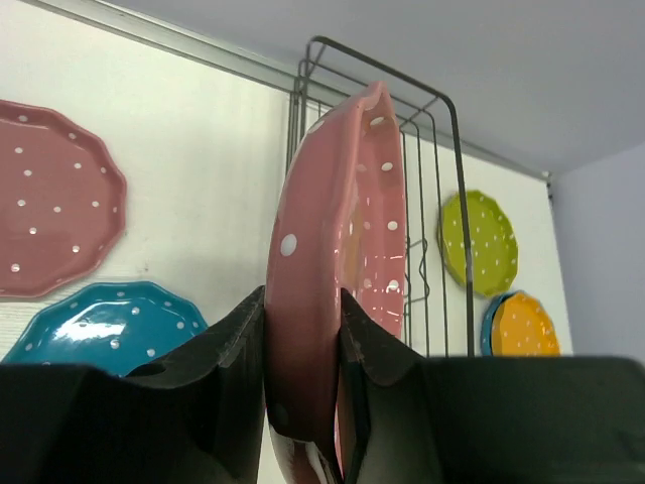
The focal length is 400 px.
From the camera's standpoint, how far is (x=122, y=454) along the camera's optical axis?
4.3 centimetres

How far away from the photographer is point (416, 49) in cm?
54.8

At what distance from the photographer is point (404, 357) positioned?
80mm

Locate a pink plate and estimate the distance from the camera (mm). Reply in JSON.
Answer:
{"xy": [337, 232], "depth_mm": 110}

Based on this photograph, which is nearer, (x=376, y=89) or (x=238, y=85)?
(x=376, y=89)

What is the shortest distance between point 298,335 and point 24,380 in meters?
0.079

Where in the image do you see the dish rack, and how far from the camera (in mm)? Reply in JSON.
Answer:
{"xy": [433, 202], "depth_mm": 685}

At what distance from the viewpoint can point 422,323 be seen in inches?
24.00

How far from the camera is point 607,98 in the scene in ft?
2.129

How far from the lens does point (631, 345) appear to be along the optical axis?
2.492 feet

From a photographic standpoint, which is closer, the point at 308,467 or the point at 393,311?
the point at 308,467

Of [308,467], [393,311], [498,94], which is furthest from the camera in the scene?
[498,94]

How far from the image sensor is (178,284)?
0.446 metres

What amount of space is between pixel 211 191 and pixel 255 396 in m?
0.414

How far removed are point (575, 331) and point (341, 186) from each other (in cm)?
94.2

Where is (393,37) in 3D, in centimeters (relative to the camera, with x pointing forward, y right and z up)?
(52.8, 10.2, 28.4)

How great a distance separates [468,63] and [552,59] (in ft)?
0.396

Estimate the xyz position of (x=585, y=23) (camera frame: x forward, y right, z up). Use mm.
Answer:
(501, 343, 289)

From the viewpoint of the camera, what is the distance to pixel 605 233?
0.822m
